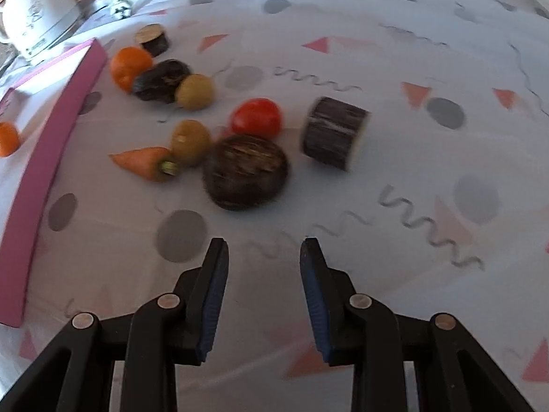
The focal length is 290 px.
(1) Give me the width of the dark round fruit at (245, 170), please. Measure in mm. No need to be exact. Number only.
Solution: 44
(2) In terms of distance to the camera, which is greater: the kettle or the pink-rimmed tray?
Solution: kettle
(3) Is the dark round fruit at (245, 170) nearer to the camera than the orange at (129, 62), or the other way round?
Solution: dark round fruit
